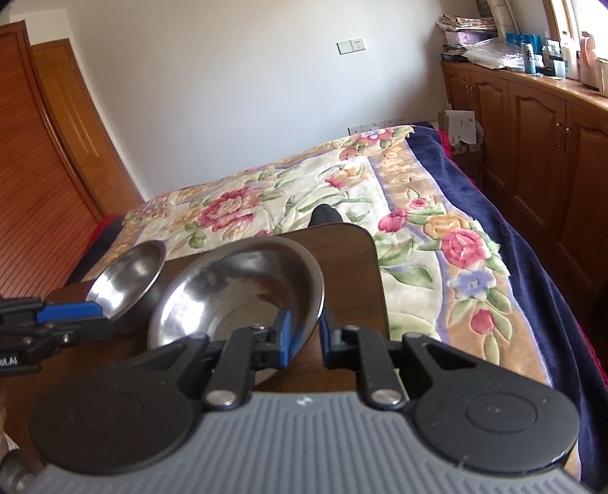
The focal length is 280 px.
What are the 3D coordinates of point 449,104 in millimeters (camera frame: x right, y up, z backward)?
(950, 976, -1518)

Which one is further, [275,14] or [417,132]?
[275,14]

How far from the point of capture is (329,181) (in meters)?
0.929

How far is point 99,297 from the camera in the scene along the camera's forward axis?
262 millimetres

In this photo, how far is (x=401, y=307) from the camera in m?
0.482

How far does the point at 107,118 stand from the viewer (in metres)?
1.683

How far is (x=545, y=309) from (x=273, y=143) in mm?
1861

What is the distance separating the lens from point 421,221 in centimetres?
63.9

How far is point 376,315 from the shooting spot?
180 millimetres

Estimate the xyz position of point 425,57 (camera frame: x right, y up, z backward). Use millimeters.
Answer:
(777, 1270, -1401)

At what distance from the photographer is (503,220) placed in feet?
1.866

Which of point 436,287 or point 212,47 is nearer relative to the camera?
point 436,287

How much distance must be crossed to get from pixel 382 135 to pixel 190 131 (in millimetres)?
1453

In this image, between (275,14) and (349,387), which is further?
(275,14)

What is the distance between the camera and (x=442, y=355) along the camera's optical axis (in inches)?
3.22

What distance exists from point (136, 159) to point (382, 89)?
6.435ft

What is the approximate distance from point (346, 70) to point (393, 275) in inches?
61.24

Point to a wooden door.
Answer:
(45, 171)
